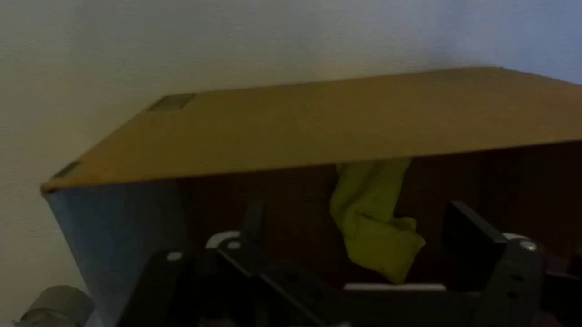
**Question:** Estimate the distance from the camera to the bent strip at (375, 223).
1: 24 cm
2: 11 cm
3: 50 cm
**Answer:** 3: 50 cm

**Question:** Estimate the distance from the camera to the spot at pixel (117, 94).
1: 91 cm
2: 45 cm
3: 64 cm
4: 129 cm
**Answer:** 2: 45 cm

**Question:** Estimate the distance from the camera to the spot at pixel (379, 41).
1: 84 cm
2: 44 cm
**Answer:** 2: 44 cm

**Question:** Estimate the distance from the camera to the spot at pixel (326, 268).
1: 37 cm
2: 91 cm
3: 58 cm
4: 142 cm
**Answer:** 3: 58 cm

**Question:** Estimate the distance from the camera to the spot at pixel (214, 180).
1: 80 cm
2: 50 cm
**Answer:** 2: 50 cm

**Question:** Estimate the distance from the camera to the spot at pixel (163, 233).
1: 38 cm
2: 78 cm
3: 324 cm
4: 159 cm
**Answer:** 1: 38 cm

